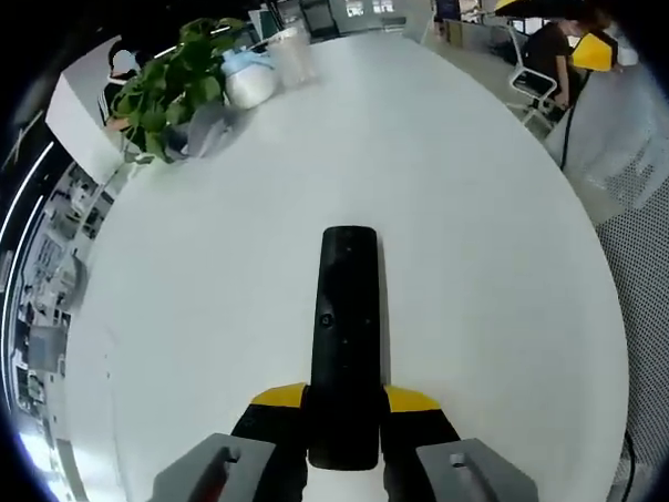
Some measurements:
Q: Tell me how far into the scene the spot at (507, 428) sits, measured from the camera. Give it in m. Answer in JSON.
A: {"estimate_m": 0.084}
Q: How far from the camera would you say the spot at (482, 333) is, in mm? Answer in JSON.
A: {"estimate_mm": 119}
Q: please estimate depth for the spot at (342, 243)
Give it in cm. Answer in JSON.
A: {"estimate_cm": 14.3}
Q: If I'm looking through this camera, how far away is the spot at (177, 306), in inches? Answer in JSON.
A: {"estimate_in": 7.6}
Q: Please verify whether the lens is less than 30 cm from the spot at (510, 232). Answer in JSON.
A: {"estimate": true}
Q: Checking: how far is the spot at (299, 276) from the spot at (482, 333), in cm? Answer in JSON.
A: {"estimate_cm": 13.3}
